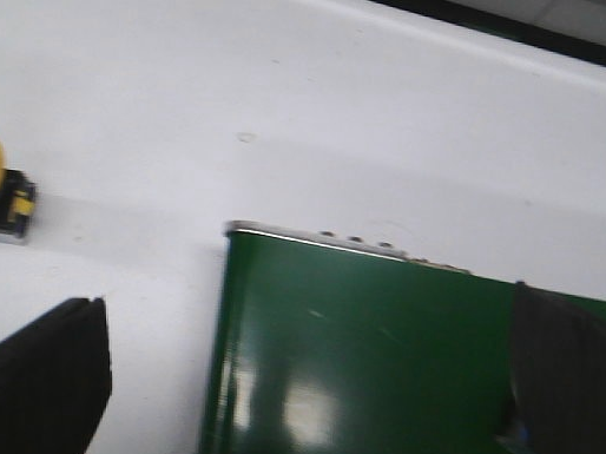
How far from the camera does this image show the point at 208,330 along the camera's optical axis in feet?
0.992

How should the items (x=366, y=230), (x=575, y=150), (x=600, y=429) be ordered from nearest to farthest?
1. (x=600, y=429)
2. (x=366, y=230)
3. (x=575, y=150)

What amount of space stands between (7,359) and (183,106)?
0.899 feet

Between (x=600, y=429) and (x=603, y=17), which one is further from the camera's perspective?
(x=603, y=17)

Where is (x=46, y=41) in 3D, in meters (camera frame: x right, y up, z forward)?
(-0.145, 0.105, 0.326)

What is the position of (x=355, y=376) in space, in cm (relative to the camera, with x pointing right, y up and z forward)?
(2.2, -6.3, 24.7)

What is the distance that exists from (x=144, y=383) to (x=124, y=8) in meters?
0.215

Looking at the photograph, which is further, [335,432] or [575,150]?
[575,150]

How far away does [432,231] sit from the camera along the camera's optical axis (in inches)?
13.64

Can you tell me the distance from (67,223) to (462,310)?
0.202 metres

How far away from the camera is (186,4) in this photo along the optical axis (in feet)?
1.155

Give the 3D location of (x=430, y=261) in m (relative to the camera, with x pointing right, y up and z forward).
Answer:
(0.075, -0.020, 0.341)

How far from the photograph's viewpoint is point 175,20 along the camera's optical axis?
13.67 inches

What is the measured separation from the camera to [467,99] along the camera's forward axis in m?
0.379

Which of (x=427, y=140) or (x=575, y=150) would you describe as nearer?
(x=427, y=140)

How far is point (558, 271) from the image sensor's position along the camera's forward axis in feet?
1.173

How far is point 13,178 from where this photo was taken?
0.266m

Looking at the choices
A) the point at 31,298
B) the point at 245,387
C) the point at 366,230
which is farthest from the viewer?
the point at 366,230

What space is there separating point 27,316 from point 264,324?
0.126 m

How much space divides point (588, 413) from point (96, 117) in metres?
0.298

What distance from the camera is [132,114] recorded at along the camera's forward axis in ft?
1.068

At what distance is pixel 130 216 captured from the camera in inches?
12.21

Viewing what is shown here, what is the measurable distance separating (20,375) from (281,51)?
311mm
